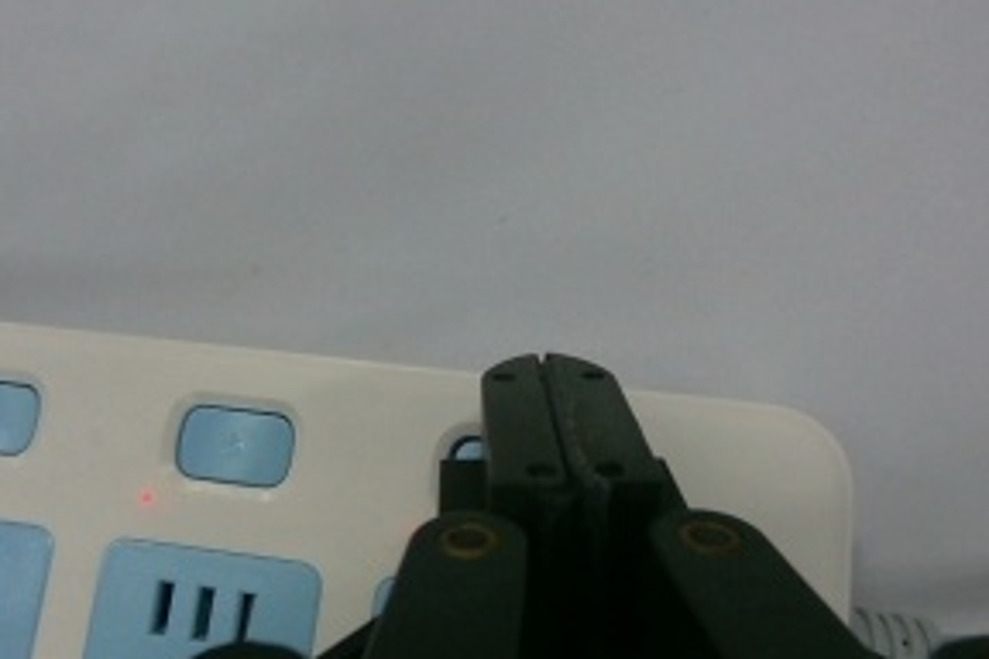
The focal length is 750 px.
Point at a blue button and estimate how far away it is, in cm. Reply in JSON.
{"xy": [235, 444], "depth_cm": 11.4}
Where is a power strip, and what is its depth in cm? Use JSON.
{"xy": [77, 502], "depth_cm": 11.4}
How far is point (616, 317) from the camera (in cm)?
14.5
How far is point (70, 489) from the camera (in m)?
0.114
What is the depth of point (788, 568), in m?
0.066
